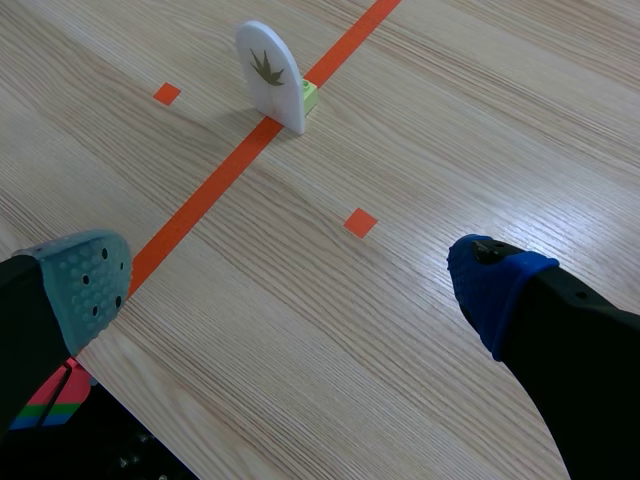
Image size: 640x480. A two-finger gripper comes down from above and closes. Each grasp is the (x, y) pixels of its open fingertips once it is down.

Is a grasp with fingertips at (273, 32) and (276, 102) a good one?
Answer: Yes

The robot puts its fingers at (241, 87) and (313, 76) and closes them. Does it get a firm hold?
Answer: No

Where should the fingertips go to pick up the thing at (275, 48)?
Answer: [[209, 61], [329, 71]]

